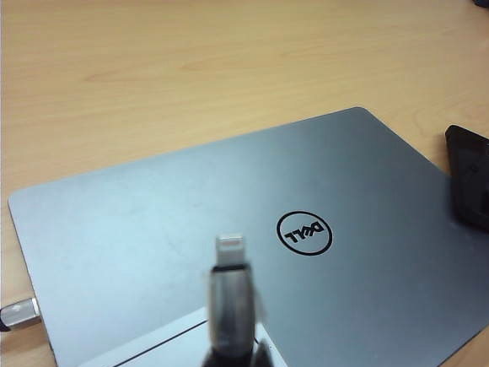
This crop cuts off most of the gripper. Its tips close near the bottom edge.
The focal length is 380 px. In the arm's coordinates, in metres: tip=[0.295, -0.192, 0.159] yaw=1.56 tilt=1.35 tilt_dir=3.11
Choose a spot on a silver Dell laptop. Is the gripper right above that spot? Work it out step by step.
Silver Dell laptop: pixel (375, 284)
Spot straight below the gripper: below the image
Offset right in the image ≈ 0.086 m
Offset up in the image ≈ 0.108 m
Image right, in the arm's axes = (cos(yaw), sin(yaw)) = (cos(1.56), sin(1.56)) = (0.011, 1.000)
Image up, in the arm's axes = (-sin(yaw), cos(yaw)) = (-1.000, 0.011)
Move = offset right · image right + offset up · image up = 0.086 · (0.011, 1.000) + 0.108 · (-1.000, 0.011) = (-0.107, 0.087) m
New position = tip + move = (0.295, -0.192) + (-0.107, 0.087) = (0.188, -0.105) m
Distance to move = √((-0.107)² + 0.087²) = 0.138 m
Lined up (within 0.02 m)? 0.138 ≥ 0.02, so no
